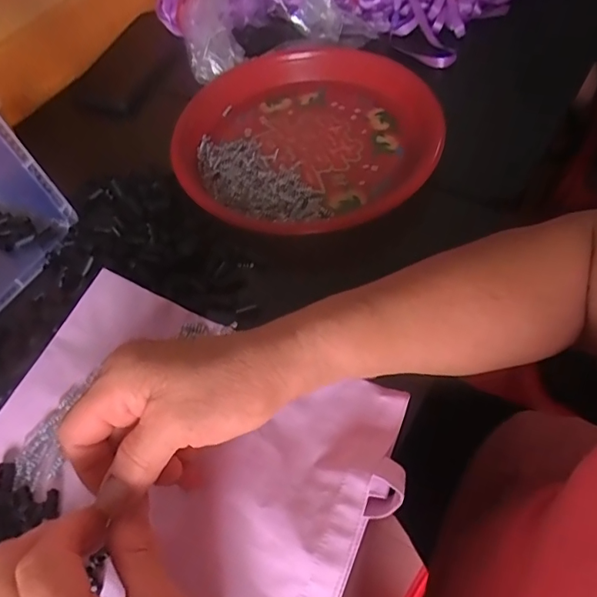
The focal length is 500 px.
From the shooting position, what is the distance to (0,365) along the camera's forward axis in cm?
35.8

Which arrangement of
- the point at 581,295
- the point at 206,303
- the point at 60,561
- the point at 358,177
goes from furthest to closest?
1. the point at 358,177
2. the point at 206,303
3. the point at 581,295
4. the point at 60,561

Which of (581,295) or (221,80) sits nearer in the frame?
(581,295)

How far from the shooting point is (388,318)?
0.272 metres

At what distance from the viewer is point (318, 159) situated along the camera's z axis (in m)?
0.452

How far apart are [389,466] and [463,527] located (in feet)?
0.653

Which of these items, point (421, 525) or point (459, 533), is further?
point (421, 525)

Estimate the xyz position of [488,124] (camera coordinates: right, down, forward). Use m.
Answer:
(0.384, -0.353, 1.003)

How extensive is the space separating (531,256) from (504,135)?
85.6cm

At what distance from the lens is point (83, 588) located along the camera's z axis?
199mm

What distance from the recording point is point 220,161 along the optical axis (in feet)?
1.496

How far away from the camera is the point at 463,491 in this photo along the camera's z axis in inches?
19.13

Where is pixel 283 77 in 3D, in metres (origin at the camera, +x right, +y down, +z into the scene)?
(-0.015, -0.227, 0.509)

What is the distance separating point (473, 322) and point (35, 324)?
31.7 cm

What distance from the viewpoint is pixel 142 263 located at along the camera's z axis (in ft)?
1.259

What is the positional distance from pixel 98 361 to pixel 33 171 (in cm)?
15.9

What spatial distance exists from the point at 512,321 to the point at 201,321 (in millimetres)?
212

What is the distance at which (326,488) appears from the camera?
0.942 ft

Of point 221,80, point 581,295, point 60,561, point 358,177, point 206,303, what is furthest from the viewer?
point 221,80

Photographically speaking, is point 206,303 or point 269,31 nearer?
point 206,303

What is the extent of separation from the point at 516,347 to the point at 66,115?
503 millimetres

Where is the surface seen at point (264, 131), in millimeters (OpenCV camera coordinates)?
(-33, -161, 478)

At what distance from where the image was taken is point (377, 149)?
0.448 m
